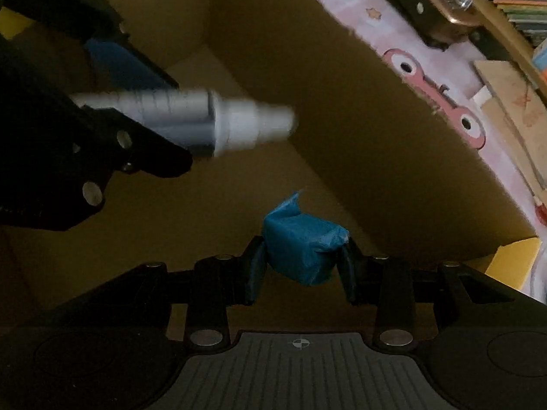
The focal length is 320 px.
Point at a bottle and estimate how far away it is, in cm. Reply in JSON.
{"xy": [197, 122], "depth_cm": 12.9}
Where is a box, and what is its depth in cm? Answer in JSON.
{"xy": [345, 109], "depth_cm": 16.6}
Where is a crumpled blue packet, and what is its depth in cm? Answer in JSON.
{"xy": [301, 247], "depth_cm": 12.7}
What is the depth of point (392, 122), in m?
0.147
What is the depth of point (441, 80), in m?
0.326
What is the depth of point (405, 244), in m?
0.188
